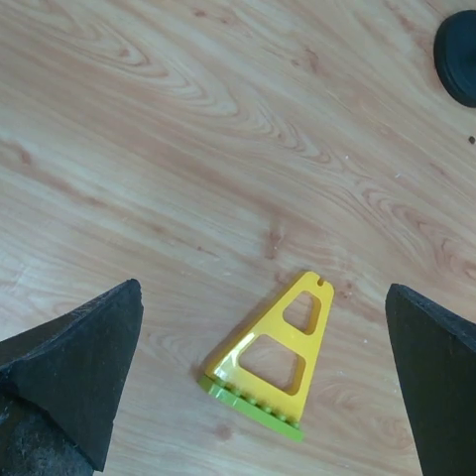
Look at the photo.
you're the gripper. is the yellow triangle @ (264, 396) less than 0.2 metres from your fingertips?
no
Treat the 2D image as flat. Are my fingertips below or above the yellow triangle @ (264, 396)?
above
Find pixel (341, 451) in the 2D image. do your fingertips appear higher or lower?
higher
